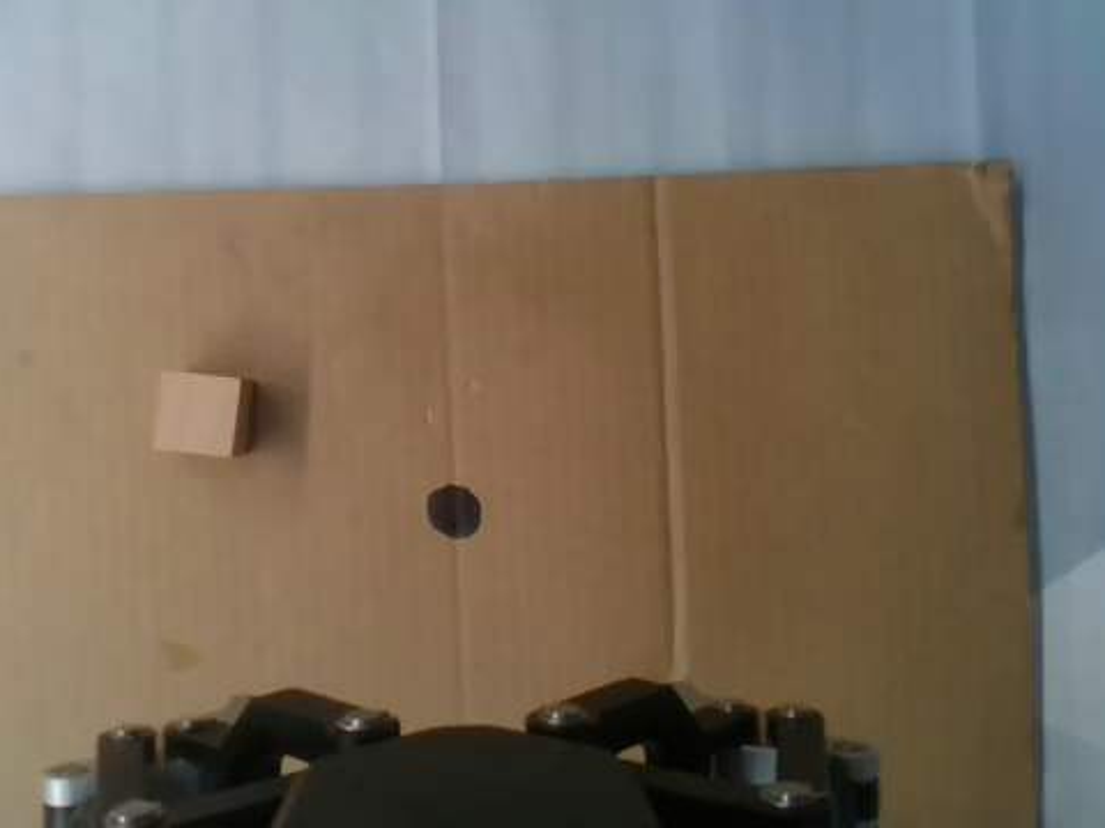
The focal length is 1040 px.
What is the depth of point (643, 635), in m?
0.414
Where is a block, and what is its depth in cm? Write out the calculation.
Position in the image: (201, 415)
Edge pixels: (200, 453), (209, 375)
Apparent span = √((209 − 200)² + (453 − 375)²) = 79 px
True span ≈ 2.9 cm
Distance = focal length × true span / apparent span = 1040 × 2.9 / 79 = 38.2 cm
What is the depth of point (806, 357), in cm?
41.7
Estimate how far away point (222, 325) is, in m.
0.413
